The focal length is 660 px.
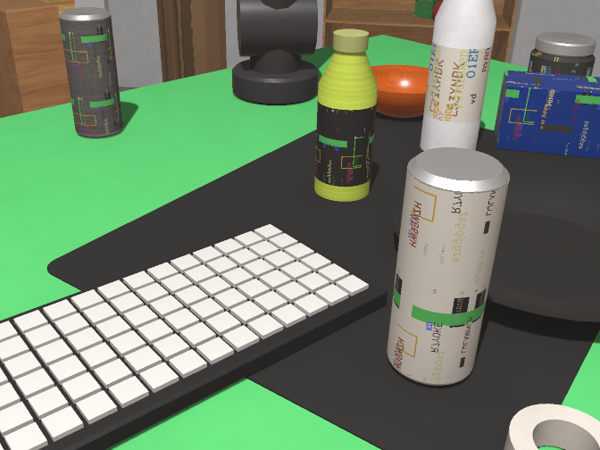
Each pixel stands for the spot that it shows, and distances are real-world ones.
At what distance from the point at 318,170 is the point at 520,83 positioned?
0.257 metres

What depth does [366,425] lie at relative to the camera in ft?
1.204

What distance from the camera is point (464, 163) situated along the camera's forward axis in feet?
1.154

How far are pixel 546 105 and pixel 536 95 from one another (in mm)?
16

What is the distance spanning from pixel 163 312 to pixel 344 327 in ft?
0.392

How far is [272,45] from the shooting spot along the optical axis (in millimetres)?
830

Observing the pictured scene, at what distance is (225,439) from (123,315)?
0.114 metres

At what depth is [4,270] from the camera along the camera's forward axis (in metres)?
0.496

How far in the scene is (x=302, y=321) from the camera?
1.395ft

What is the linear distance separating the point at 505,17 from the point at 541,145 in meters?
1.826

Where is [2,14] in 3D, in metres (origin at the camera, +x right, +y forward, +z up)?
(-0.709, 1.558, 0.500)

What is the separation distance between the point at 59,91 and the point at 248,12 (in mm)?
1060

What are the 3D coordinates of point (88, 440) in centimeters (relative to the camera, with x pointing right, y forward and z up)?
(-10.8, 33.5, -11.0)

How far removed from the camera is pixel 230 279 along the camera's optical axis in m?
0.461

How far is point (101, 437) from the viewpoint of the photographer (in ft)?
1.110

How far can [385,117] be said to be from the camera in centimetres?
81.7

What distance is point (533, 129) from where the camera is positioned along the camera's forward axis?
0.715 meters

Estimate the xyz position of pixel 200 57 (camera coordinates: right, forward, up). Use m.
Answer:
(-0.266, 1.763, 0.447)
